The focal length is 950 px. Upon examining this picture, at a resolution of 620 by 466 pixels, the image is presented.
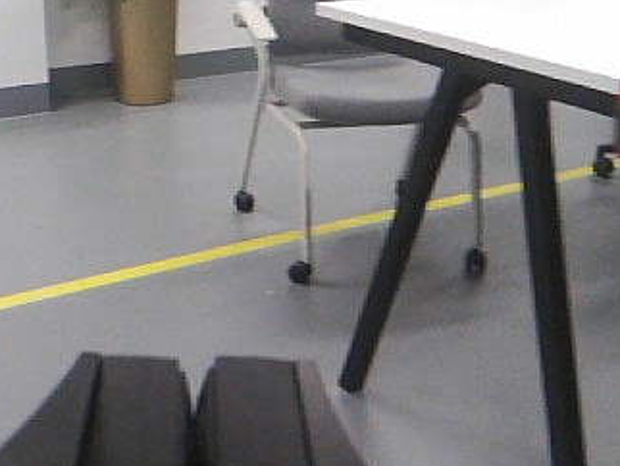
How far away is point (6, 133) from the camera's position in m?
3.28

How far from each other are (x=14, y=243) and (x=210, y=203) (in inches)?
23.27

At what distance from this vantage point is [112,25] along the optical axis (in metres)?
3.59

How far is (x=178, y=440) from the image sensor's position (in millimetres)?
94

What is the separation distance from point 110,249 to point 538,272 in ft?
3.99

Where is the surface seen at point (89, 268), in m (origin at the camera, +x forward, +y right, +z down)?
(2.255, -0.530, 0.087)

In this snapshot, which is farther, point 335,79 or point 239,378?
point 335,79

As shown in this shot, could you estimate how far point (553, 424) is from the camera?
59.30 inches

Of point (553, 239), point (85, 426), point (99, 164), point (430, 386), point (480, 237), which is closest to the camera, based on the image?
point (85, 426)

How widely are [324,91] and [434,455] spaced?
0.90 meters

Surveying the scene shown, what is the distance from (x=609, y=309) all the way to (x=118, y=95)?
2.16 meters

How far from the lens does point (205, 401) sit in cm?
11.0

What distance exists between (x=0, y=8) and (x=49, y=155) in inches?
24.86

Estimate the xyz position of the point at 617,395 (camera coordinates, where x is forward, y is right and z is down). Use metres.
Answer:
(1.938, 0.577, 0.310)

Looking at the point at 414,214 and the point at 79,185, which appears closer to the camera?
the point at 414,214

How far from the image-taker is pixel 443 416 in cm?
182.2

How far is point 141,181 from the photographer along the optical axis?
2838 mm

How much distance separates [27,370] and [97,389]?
180.4cm

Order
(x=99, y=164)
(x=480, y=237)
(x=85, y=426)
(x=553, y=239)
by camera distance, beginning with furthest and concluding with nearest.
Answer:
(x=99, y=164) > (x=480, y=237) > (x=553, y=239) > (x=85, y=426)

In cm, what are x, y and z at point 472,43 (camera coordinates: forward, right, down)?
(136.2, 22.2, -26.3)

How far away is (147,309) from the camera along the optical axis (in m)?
2.07

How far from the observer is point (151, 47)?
3.56 meters

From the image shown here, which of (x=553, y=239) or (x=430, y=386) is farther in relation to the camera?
(x=430, y=386)
